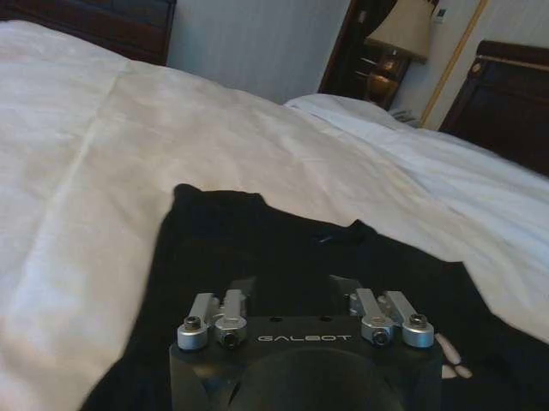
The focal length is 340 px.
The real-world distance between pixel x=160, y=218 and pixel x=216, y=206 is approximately 7 centimetres.
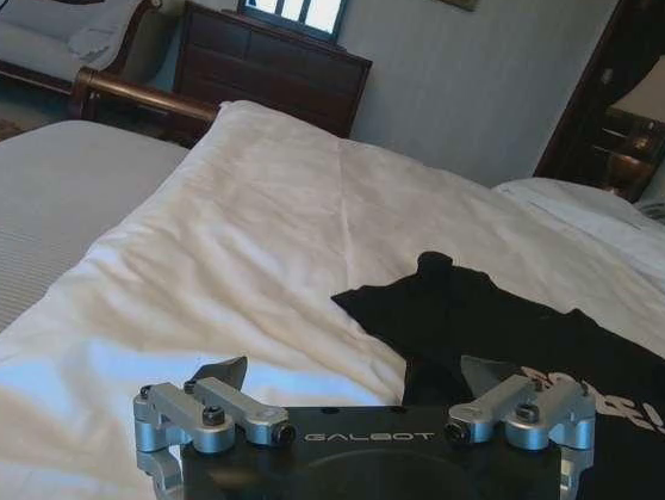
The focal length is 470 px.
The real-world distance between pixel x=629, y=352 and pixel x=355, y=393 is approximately 52 centimetres.
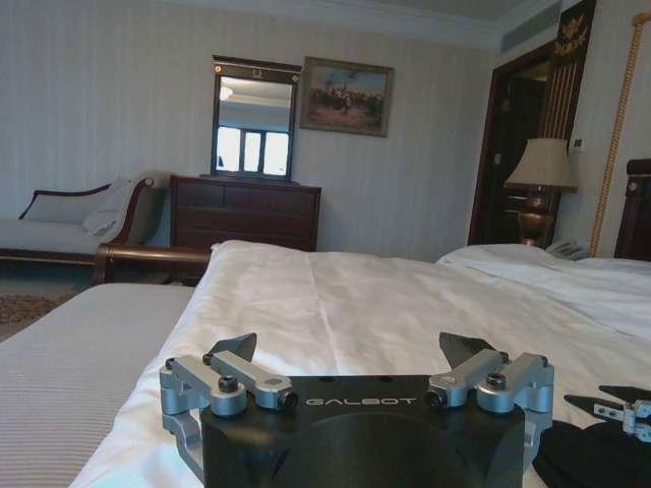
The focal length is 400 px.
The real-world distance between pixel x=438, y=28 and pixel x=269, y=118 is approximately 173 centimetres.
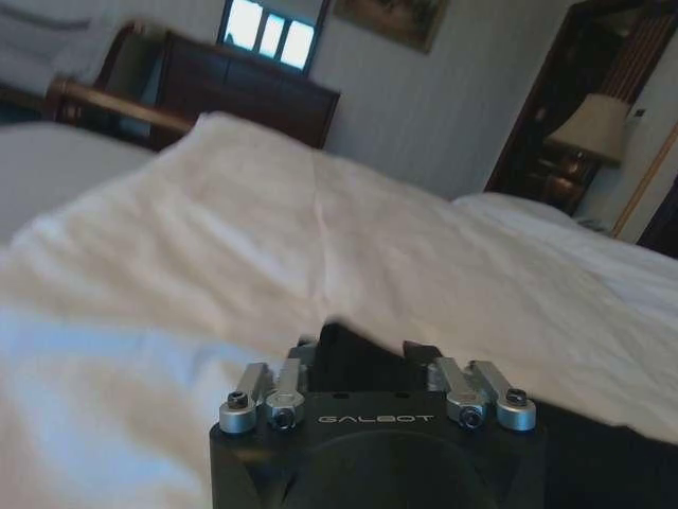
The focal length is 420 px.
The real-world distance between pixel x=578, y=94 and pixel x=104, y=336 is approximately 388 centimetres.
